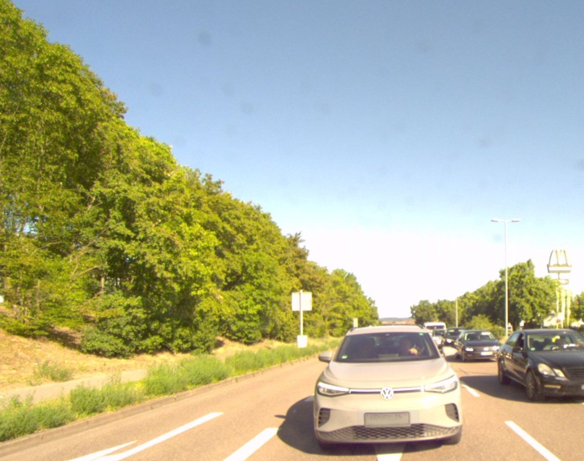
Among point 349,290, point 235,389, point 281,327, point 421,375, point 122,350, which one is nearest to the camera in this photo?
point 421,375

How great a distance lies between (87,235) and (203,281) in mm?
5108

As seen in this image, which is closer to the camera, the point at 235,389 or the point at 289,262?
the point at 235,389

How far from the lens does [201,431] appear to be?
316 inches

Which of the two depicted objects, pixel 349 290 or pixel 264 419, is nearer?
pixel 264 419

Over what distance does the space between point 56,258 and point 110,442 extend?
15.5 meters

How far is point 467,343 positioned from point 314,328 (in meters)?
39.2

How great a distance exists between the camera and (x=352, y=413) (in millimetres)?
4897

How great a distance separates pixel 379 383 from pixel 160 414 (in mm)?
6803

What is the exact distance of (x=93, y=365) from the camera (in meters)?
17.1

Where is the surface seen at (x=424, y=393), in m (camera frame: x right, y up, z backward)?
(1.53, -1.86, -4.92)

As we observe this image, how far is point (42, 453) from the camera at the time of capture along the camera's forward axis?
7.39m

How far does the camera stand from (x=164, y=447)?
7.15 metres

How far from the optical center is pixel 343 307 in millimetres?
76461

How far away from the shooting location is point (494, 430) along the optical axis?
20.7ft

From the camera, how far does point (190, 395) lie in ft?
39.9

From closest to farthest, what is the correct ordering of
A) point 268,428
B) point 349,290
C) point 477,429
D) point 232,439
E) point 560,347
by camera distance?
1. point 477,429
2. point 232,439
3. point 268,428
4. point 560,347
5. point 349,290

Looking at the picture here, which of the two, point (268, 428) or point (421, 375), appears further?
point (268, 428)

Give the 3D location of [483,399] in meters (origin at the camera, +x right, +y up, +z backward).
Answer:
(4.34, -3.72, -9.28)

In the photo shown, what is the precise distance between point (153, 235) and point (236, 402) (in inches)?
311

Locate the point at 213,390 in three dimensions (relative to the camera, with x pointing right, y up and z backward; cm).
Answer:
(-222, -460, -1343)

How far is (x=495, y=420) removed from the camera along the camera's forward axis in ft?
22.9

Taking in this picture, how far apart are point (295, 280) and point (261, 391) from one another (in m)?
30.0
